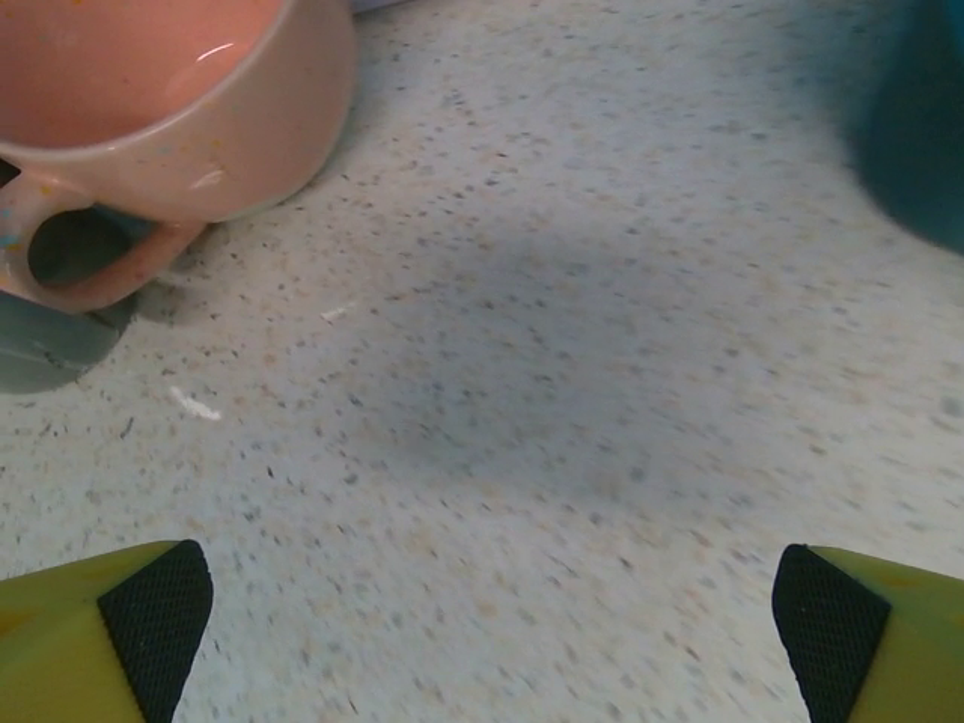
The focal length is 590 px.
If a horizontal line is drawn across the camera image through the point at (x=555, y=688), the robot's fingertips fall above it.
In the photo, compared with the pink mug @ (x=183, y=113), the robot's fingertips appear lower.
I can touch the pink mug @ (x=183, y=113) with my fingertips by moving 0.076 meters left, 0.062 meters up and 0.085 meters forward.
